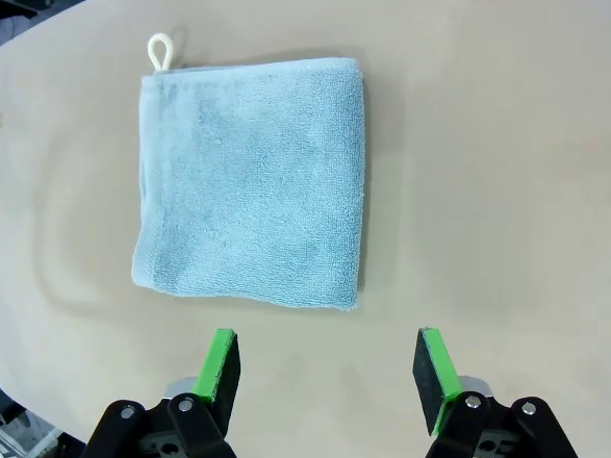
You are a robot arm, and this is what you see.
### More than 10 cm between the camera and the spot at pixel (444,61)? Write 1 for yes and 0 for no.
1

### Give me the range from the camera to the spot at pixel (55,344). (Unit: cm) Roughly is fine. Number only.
41

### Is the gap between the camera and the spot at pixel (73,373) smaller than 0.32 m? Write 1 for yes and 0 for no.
0

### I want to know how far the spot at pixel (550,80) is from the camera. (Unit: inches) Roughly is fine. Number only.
8

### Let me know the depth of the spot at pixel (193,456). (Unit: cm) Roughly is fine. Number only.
8

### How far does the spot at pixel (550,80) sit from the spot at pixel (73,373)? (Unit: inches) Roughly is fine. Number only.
24

